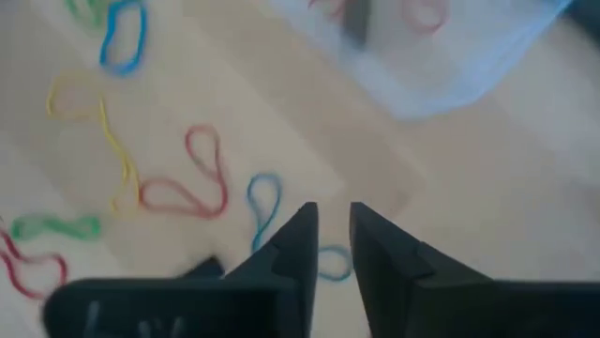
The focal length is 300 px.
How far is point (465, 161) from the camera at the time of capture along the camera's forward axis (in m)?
0.26

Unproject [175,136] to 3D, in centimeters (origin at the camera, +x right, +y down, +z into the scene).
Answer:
(-10.8, -2.8, 26.8)

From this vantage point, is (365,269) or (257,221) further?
(257,221)

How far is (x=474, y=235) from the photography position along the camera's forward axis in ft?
0.84

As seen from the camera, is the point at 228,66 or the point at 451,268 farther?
the point at 228,66

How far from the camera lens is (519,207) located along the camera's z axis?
0.26 meters

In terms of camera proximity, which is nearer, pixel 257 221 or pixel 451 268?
pixel 451 268

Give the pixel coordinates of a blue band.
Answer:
(264, 203)

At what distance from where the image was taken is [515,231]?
0.836 ft

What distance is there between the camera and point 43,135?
0.27 m

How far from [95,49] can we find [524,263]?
420 millimetres

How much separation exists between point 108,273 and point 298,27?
10.70 inches

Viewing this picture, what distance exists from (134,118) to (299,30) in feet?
0.55

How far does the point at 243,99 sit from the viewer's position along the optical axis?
27.0 cm

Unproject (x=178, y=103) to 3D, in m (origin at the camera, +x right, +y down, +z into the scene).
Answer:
(-0.106, -0.057, 0.270)

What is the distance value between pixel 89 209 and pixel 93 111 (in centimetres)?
8.8

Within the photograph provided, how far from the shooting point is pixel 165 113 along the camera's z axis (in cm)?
27.0

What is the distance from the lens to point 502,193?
0.846 feet
